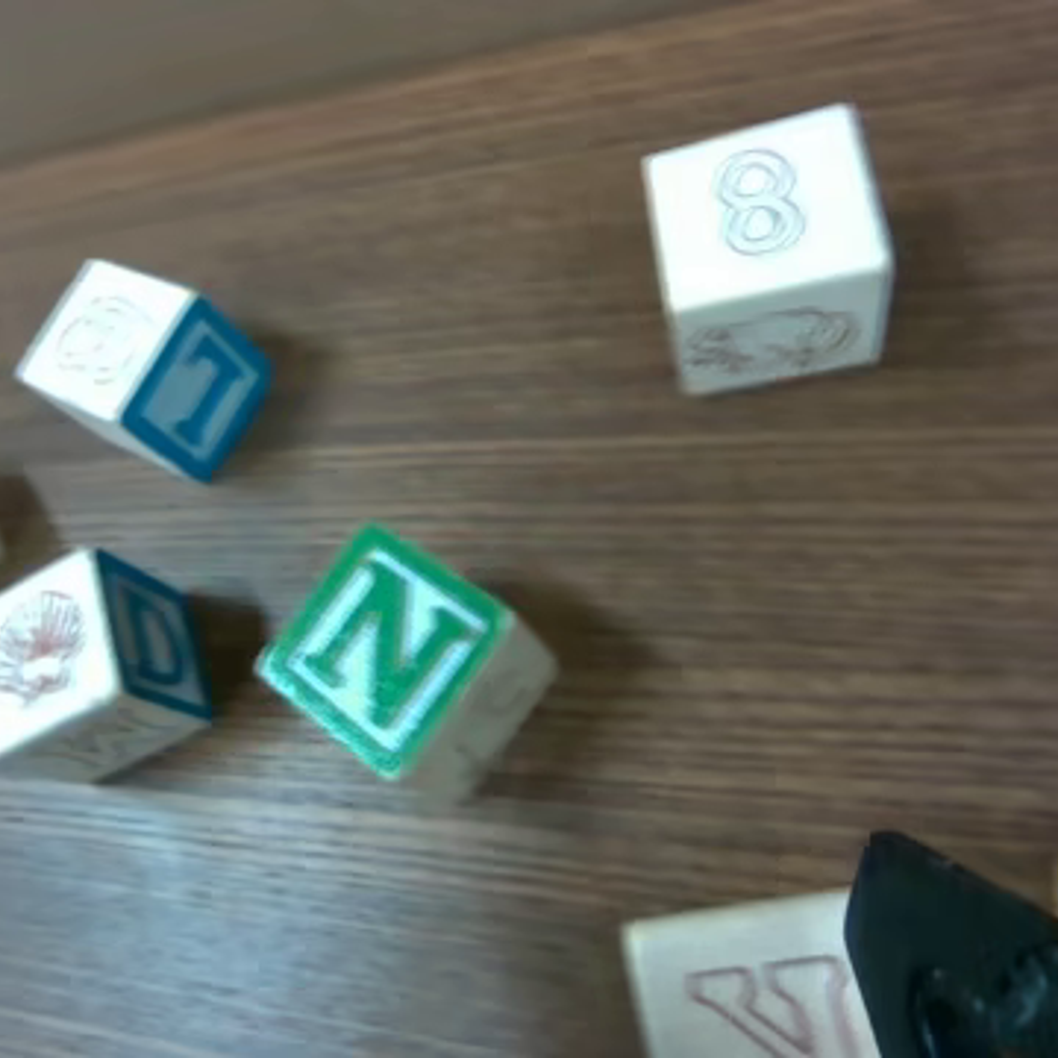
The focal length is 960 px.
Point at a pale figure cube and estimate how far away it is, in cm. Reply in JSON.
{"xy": [774, 260], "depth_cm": 13.7}
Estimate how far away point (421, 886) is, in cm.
15.3
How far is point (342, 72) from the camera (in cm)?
22.8
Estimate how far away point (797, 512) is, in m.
0.153
